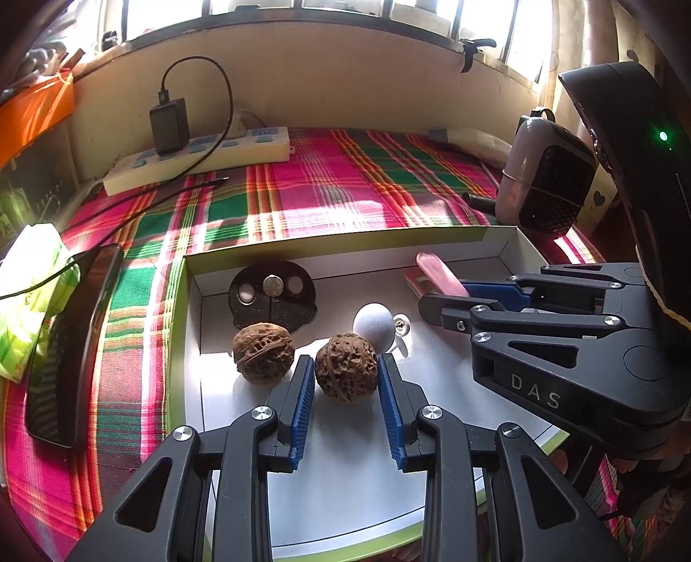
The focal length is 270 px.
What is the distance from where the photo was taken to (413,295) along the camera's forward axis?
0.553ft

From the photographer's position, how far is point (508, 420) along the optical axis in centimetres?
11.9

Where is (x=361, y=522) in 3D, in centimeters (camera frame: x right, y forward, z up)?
(0.7, 8.5, -10.0)

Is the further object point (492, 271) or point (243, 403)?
point (492, 271)

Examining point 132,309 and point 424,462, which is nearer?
point 424,462

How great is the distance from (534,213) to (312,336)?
9.75 inches

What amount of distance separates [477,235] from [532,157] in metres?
0.112

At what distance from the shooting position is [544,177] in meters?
0.183

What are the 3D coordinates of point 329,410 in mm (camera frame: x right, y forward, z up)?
(-8, 118, -55)

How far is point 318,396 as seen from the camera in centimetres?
12.2

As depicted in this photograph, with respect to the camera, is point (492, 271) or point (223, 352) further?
point (492, 271)

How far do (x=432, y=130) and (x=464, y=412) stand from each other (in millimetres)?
460

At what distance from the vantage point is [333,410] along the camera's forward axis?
0.388 ft

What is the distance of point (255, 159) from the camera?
0.875ft

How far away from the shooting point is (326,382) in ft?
0.368

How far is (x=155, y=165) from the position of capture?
22.9cm

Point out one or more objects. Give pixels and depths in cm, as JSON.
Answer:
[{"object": "box", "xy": [354, 242], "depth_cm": 15.3}, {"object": "walnut", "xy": [346, 368], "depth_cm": 10.7}]

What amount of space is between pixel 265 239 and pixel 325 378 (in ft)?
0.395
